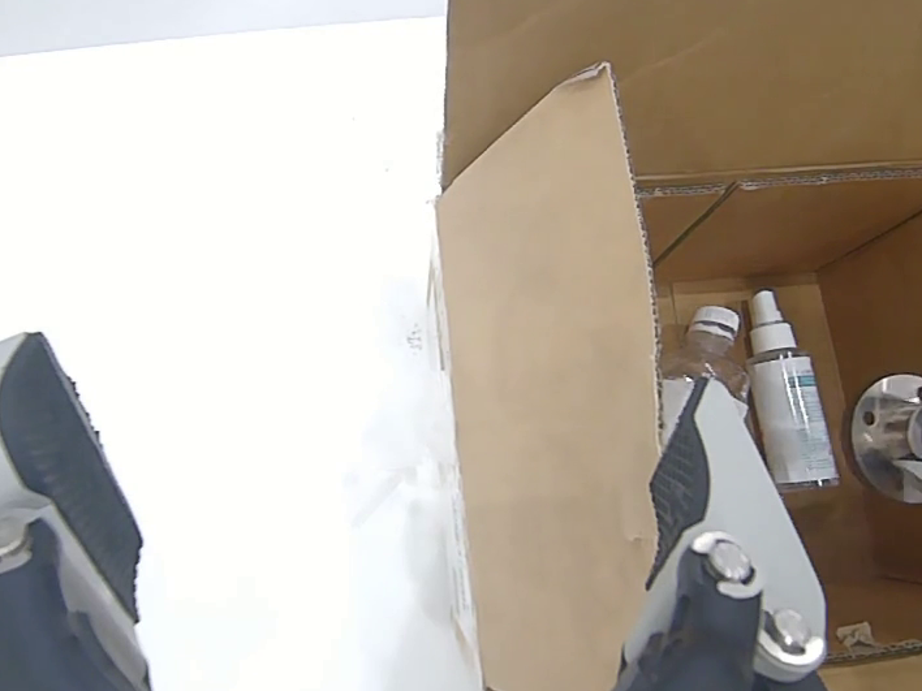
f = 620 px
Measured along its longest side, the spray is about 13.5cm.
The spray is roughly 4.1cm across.
Ranking the spray and the box by depth, the farther comes out as the spray.
The range from the camera to the table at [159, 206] is 48.9cm.
